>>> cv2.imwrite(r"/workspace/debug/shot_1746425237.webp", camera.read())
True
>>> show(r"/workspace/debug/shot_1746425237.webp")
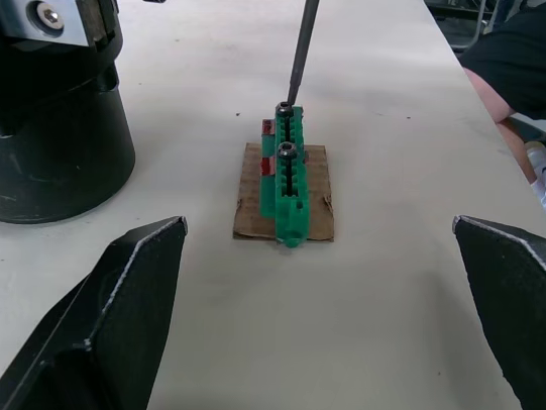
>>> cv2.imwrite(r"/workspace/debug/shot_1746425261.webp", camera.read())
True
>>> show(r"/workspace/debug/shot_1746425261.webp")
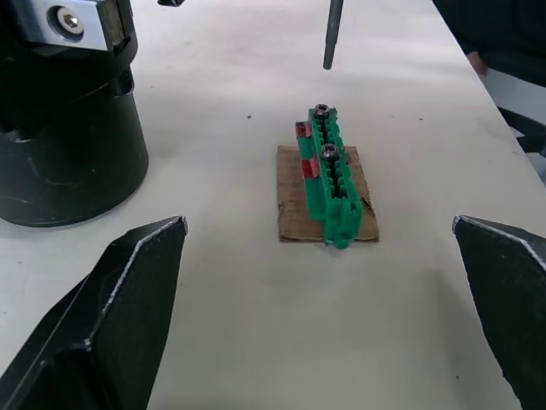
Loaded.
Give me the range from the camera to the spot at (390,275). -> 4.1 inches, roughly.
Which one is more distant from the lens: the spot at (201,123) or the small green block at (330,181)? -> That's the spot at (201,123).
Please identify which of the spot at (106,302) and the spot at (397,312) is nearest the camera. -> the spot at (106,302)
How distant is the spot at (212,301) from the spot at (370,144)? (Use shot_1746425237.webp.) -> Approximately 3.3 inches.
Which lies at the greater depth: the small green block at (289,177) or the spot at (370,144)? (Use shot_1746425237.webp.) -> The spot at (370,144) is the farther one.
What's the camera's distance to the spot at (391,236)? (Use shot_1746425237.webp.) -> I'd say 4.5 inches.
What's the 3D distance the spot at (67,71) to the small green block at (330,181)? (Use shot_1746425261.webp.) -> Roughly 2.7 inches in a straight line.
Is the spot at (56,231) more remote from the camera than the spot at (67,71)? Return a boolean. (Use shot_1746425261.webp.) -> true
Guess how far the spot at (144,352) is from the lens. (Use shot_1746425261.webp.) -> The camera is 2.8 inches from the spot at (144,352).
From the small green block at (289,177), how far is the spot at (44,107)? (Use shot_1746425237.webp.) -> ~2.4 inches
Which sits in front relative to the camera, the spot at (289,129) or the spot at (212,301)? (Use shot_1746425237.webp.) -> The spot at (212,301) is the nearer one.
